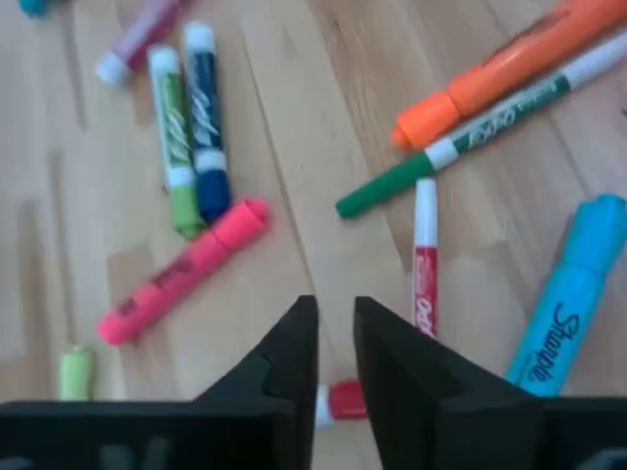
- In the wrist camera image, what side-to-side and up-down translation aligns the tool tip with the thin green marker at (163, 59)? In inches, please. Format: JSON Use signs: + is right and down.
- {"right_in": -3.6, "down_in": -2.6}
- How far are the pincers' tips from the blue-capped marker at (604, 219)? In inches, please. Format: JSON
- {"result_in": 4.3}
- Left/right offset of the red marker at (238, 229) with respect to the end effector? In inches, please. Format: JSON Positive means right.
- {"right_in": -1.6}
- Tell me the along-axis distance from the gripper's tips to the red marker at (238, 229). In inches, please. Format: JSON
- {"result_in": 4.2}
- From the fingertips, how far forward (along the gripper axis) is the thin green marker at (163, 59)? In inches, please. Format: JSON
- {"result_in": 7.1}
